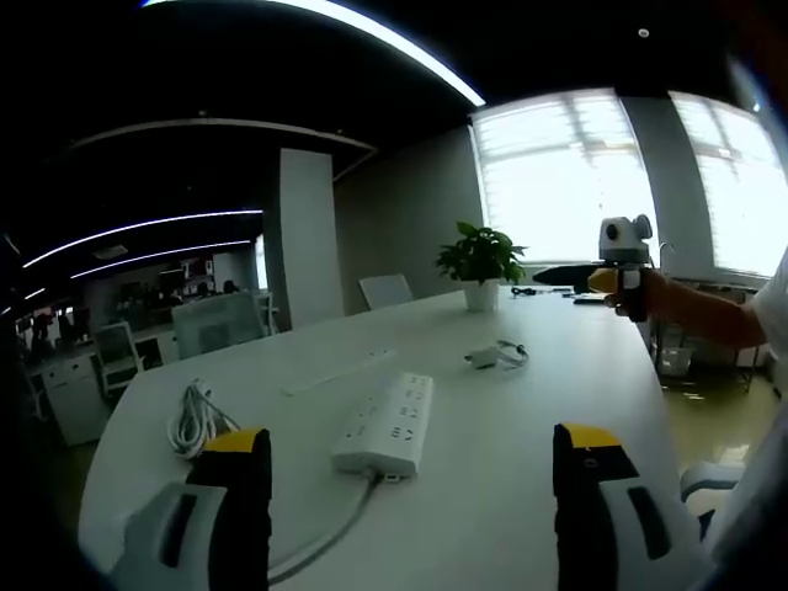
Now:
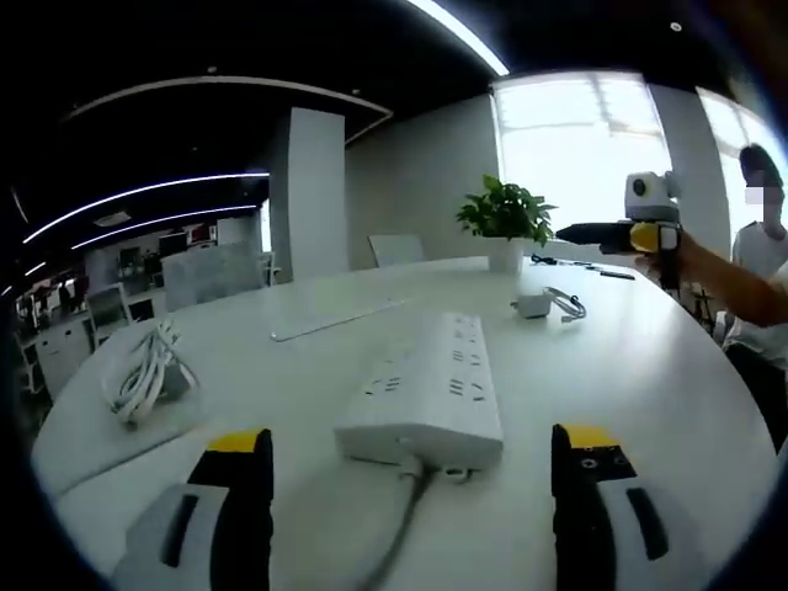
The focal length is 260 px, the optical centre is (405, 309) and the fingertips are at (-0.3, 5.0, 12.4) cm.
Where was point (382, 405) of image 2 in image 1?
[353, 442]
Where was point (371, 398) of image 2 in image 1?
[349, 438]
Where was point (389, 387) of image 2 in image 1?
[359, 432]
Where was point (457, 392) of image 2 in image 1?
[395, 435]
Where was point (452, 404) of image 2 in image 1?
[391, 442]
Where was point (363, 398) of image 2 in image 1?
[345, 438]
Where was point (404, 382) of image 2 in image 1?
[367, 429]
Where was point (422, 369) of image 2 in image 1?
[378, 421]
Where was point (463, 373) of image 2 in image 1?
[403, 423]
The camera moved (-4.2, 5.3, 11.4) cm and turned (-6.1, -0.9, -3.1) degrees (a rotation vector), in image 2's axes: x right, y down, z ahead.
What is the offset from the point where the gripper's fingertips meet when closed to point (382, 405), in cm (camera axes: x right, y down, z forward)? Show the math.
In image 1: (353, 442)
Lens distortion: too large to triangulate
Estimated depth ≈ 13.2 cm
Right of the camera ≈ -1.2 cm
Down from the camera ≈ 5.1 cm
Offset = (right, down, depth) − fingertips = (-1.2, 5.1, 13.2) − (-0.3, 5.0, 12.4) = (-0.9, 0.1, 0.8) cm
Would the fingertips close on that exact spot? maybe
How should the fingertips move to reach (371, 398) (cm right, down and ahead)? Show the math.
In image 1: (349, 438)
Lens distortion: too large to triangulate
Estimated depth ≈ 14.2 cm
Right of the camera ≈ -2.0 cm
Down from the camera ≈ 5.1 cm
Offset = (right, down, depth) − fingertips = (-2.0, 5.1, 14.2) − (-0.3, 5.0, 12.4) = (-1.7, 0.1, 1.8) cm
Would the fingertips close on that exact spot? no
